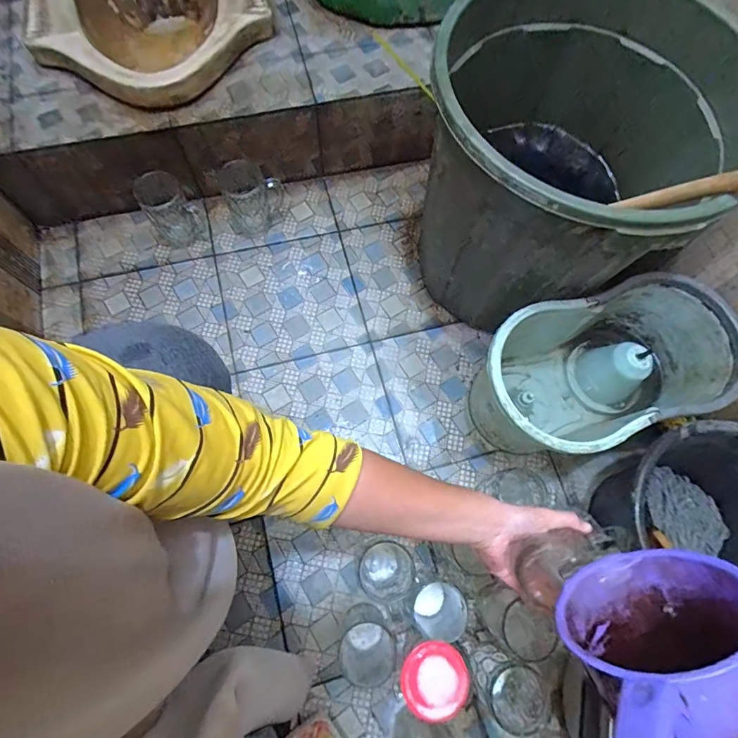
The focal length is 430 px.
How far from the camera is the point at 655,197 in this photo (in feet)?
1.569

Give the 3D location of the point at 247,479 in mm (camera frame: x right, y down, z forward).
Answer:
(-90, 82, 319)

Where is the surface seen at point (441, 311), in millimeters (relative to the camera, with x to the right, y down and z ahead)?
(140, -110, 829)

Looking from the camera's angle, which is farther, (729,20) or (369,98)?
(369,98)

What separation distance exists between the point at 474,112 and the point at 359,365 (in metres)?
0.467

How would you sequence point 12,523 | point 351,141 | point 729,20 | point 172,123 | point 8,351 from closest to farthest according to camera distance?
point 12,523
point 8,351
point 729,20
point 172,123
point 351,141

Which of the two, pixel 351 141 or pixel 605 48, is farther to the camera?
pixel 351 141

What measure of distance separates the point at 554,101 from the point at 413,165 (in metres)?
0.305

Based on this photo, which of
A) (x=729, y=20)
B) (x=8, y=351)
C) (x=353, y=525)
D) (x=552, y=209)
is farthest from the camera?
(x=729, y=20)

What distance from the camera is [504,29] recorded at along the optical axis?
581 mm

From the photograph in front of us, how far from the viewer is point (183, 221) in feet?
2.586

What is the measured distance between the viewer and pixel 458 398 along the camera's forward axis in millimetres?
777

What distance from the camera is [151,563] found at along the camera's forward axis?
27.3cm

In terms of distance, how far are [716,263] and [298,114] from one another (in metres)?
0.715

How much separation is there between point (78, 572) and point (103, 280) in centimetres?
74.9

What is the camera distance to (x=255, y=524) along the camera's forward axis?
0.691m

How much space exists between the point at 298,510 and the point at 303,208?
2.264 ft

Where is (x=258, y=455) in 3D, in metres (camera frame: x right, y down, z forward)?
(-0.083, 0.065, 0.324)

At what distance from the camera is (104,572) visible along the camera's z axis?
222 millimetres

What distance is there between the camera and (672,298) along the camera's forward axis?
26.46 inches

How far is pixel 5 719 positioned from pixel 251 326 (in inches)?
26.63

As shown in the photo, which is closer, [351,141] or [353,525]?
[353,525]

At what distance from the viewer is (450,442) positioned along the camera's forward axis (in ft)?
2.464
